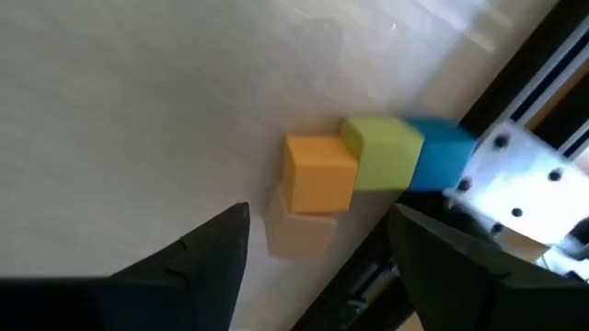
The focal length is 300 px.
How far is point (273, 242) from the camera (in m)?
0.158
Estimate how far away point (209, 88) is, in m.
0.143
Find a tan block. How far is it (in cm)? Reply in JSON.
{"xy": [299, 233], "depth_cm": 15.7}
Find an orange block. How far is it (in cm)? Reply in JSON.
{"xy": [319, 170], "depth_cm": 13.6}
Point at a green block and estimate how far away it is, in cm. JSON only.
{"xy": [383, 142], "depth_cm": 13.7}
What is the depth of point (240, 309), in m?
0.228
